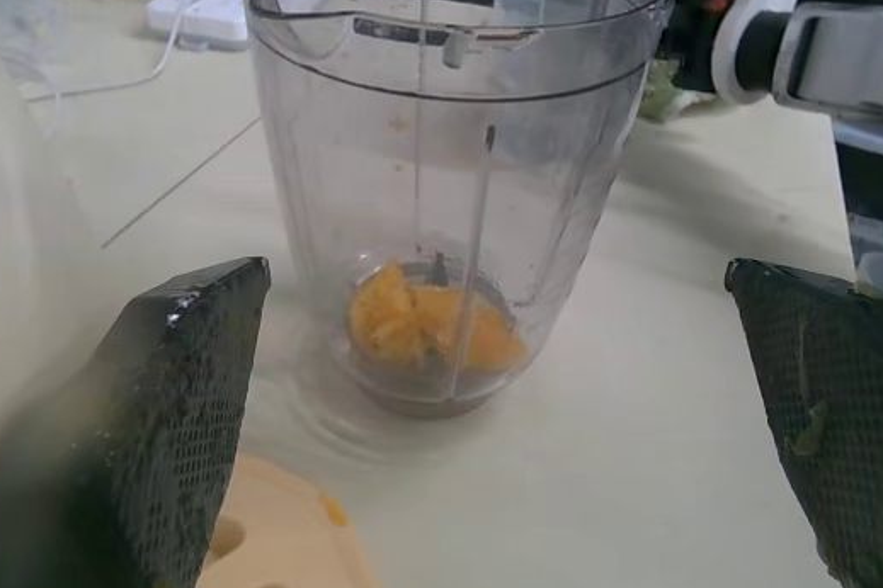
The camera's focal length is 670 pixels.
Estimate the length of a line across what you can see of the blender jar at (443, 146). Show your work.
True size: about 10.4 cm
Edges: (275, 174), (633, 116)
Size in pixels = sqrt((633 - 275)^2 + (174 - 116)^2) = 363 px
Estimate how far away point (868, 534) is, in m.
0.07
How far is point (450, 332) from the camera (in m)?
0.22
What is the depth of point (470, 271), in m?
0.20
